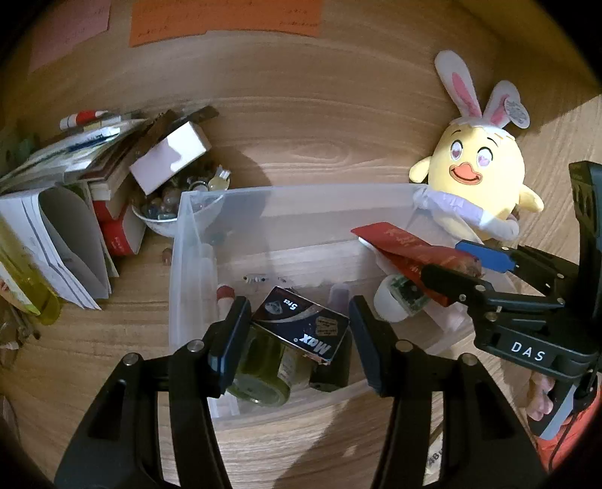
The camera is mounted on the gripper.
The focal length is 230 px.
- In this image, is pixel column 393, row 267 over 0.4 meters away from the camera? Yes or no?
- No
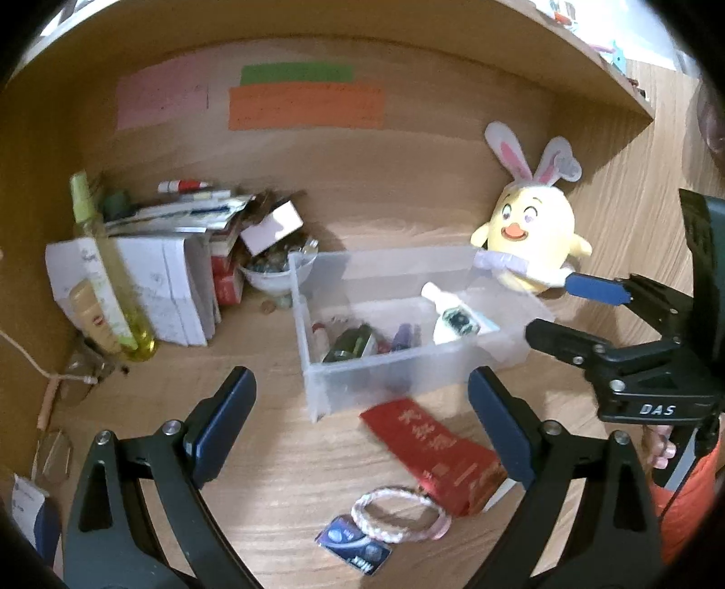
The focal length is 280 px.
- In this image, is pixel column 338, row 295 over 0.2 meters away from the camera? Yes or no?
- Yes
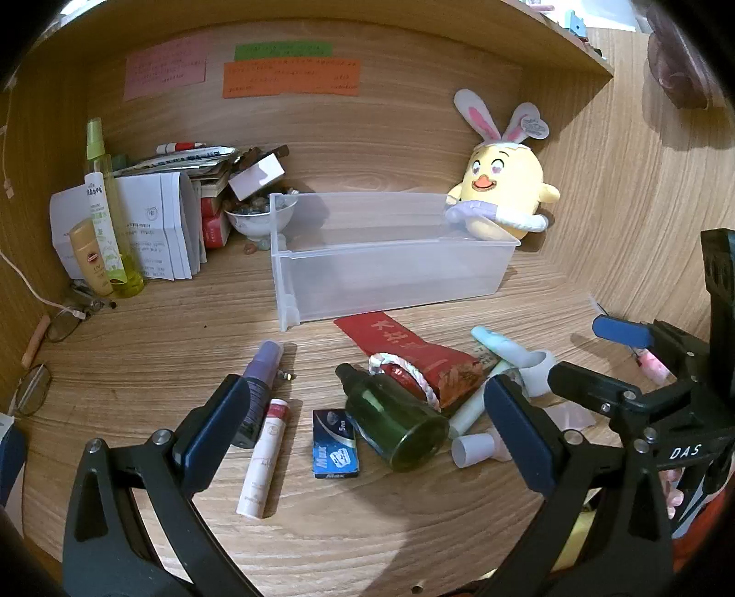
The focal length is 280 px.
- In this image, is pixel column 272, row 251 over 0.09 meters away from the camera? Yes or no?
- Yes
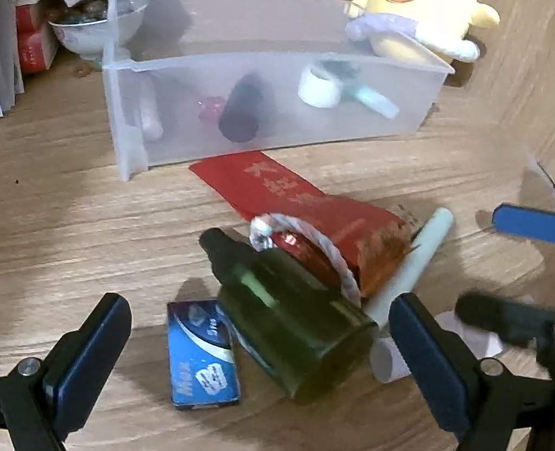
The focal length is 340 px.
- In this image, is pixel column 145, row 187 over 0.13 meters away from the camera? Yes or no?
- Yes
